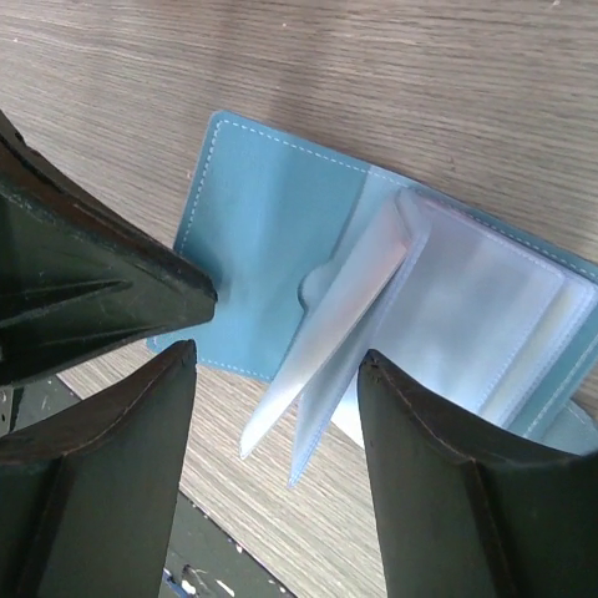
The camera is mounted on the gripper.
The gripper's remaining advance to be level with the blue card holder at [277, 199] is 6.1 cm.
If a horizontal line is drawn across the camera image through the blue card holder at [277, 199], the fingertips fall below it.
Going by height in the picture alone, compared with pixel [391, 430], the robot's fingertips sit higher.
